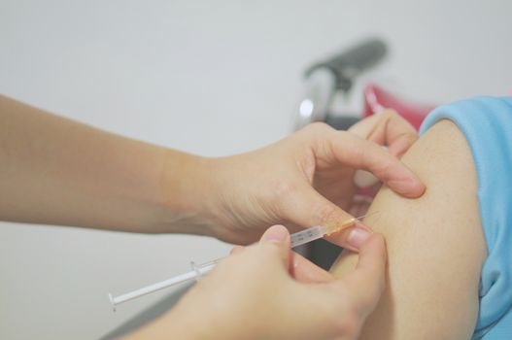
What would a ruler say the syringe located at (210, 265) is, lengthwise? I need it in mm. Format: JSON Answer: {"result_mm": 145}
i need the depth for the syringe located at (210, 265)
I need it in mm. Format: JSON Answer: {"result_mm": 321}
